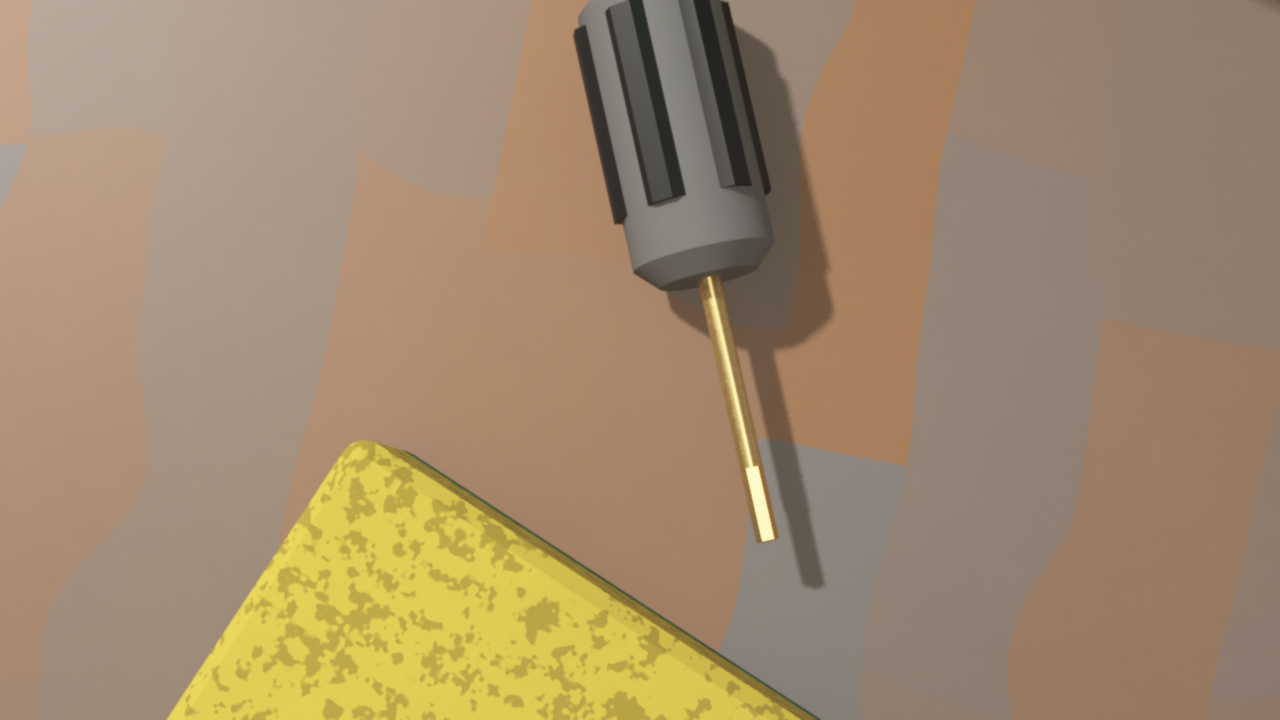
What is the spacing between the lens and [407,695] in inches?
8.03

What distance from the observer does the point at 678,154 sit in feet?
0.726

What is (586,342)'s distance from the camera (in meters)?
0.239

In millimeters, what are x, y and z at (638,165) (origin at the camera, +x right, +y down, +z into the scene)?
(0, -26, 223)

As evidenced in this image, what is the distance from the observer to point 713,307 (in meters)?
0.227

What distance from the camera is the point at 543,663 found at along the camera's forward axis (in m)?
0.204

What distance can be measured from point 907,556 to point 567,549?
47mm

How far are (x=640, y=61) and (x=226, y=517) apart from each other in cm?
8.6

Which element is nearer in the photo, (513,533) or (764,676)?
(513,533)

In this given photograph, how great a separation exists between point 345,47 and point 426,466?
6.3 cm

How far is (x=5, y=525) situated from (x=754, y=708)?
0.110 m

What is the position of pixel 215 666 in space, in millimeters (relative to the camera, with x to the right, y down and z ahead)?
(-51, 37, 205)

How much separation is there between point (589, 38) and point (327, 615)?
0.084m

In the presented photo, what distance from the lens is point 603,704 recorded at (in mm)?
203

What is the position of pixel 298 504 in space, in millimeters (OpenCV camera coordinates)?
(-48, 20, 238)

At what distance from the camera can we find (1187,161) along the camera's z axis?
0.240 metres

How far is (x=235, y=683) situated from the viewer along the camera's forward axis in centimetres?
20.5

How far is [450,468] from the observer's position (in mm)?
238

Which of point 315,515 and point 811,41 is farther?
point 811,41
